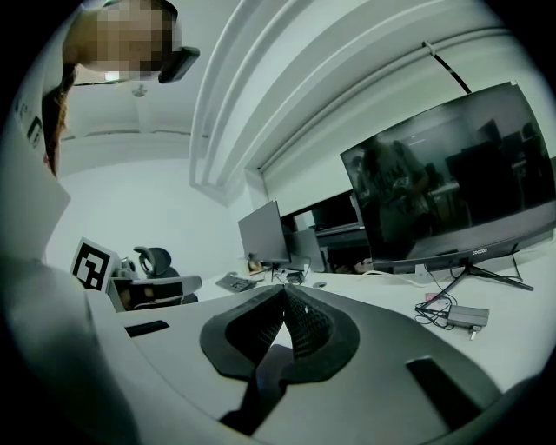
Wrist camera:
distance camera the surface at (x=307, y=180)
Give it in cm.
97 centimeters.

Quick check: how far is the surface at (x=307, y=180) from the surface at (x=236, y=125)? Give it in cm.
86 centimeters.

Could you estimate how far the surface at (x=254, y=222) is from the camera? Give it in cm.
89 centimeters.

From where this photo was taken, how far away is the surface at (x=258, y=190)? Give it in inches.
53 inches.

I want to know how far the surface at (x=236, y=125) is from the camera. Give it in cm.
103 centimeters.

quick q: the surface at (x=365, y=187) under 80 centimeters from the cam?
Yes.

